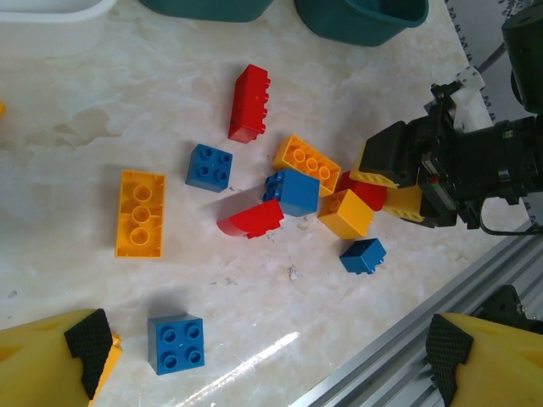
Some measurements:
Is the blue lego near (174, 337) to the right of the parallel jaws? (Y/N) N
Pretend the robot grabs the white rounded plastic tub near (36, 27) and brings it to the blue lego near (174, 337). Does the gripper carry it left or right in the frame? Right
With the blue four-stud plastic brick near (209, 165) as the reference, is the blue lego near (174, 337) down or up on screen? Down
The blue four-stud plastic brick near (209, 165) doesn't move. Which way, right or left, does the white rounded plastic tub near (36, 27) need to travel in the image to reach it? Right
